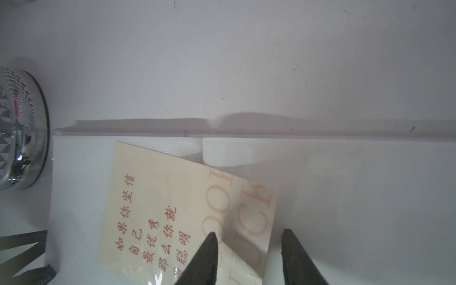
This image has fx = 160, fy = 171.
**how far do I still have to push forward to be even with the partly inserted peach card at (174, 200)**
About 29 millimetres.

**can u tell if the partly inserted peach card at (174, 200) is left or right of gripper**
Left.

